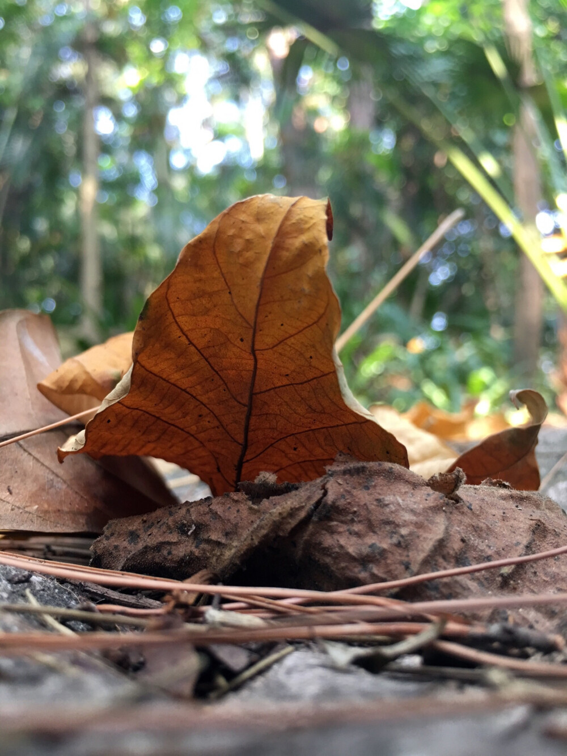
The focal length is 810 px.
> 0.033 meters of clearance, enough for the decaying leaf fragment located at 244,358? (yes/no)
no
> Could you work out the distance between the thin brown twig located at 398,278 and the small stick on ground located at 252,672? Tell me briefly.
My estimate is 0.154 meters.
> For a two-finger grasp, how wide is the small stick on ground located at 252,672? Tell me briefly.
About 0.002 meters, judging by the image.
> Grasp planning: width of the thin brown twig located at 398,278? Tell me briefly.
roughly 0.003 meters
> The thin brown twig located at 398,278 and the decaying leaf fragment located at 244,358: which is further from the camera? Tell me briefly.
The thin brown twig is the more distant one.
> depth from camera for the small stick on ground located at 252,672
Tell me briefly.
Roughly 0.149 meters.
